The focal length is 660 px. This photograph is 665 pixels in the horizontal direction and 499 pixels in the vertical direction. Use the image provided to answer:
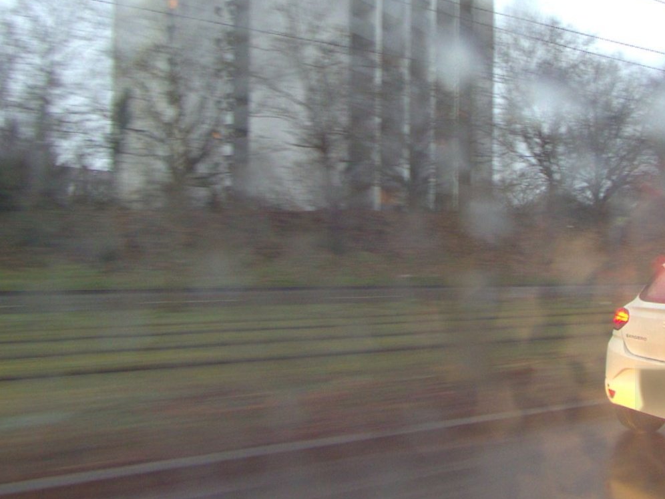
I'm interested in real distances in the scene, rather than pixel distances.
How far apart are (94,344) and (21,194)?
17.0 meters

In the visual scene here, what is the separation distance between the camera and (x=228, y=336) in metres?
9.78

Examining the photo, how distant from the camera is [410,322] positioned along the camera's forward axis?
1197 centimetres

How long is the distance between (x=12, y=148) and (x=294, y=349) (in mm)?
18870

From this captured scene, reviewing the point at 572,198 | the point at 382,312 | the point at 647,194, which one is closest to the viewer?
the point at 382,312

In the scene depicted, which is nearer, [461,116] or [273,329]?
[461,116]

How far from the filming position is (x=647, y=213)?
4671cm

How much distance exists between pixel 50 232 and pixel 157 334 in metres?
16.6

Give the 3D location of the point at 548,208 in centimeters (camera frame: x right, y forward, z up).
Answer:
(1181, 3569, 215)

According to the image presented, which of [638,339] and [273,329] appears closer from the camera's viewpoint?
[638,339]

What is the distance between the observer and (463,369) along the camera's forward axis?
661 centimetres

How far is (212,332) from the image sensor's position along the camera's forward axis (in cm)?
1033

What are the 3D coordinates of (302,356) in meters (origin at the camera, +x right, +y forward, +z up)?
(-0.38, 8.20, -1.28)

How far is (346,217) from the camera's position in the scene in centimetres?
3220

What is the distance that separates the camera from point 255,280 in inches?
954

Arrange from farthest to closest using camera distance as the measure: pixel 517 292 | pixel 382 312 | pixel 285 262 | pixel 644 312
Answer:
pixel 285 262 → pixel 517 292 → pixel 382 312 → pixel 644 312

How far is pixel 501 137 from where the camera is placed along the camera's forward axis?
19558mm

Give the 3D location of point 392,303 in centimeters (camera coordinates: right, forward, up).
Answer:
(151, 1652, -131)

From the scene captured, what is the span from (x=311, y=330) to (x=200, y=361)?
3.03 m

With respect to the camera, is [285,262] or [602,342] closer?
[602,342]

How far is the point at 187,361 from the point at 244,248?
19768mm

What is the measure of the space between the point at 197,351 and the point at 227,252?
18433mm

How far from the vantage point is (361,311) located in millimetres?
13984
